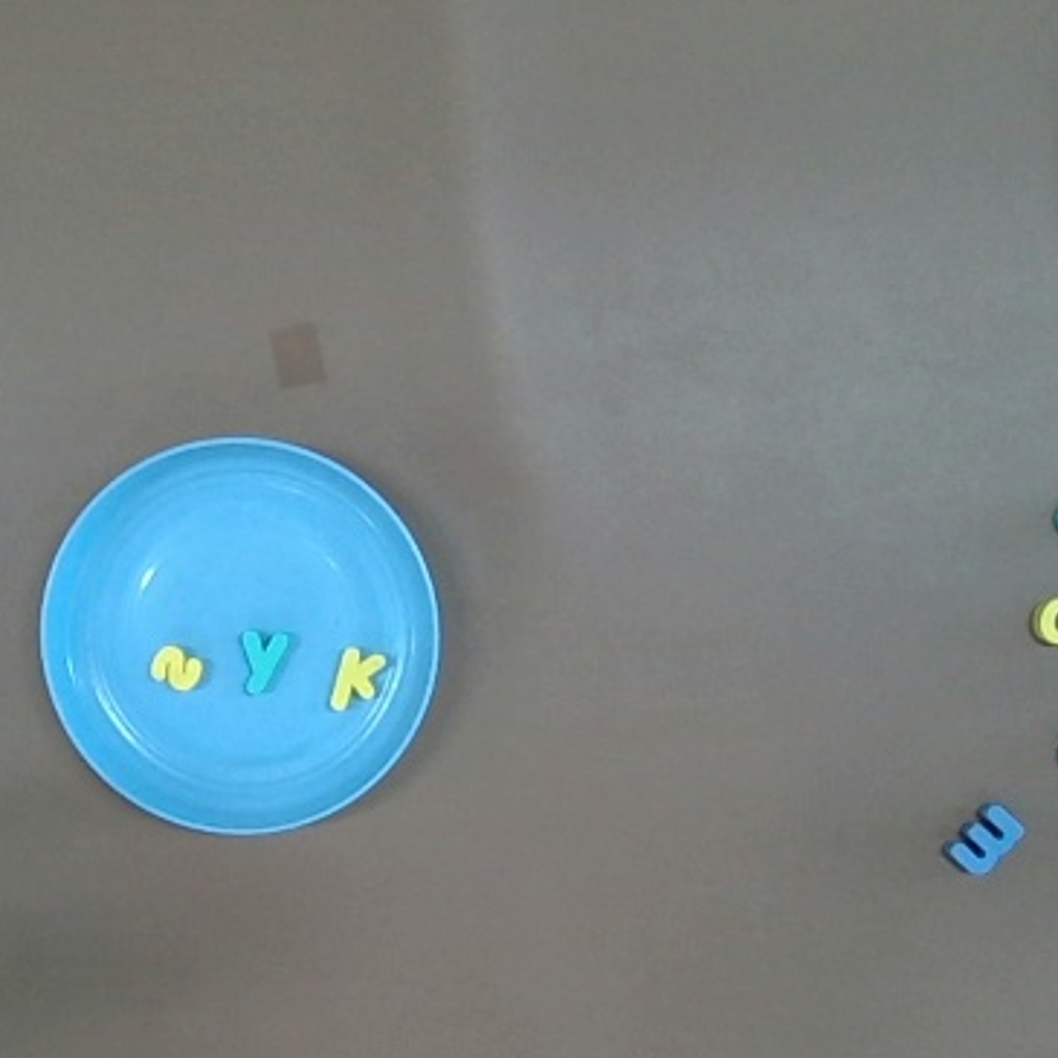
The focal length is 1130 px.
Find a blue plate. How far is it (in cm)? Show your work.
Location: (233, 540)
Endpoints: (42, 636), (439, 636)
Apparent size = 439 - 42 = 397 px
Actual size ≈ 19.9 cm
Distance from the camera = focal length * actual size / apparent size = 1130 * 19.9 / 397 = 56.6 cm
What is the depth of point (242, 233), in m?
0.562
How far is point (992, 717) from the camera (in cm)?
58.9
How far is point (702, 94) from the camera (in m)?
0.556
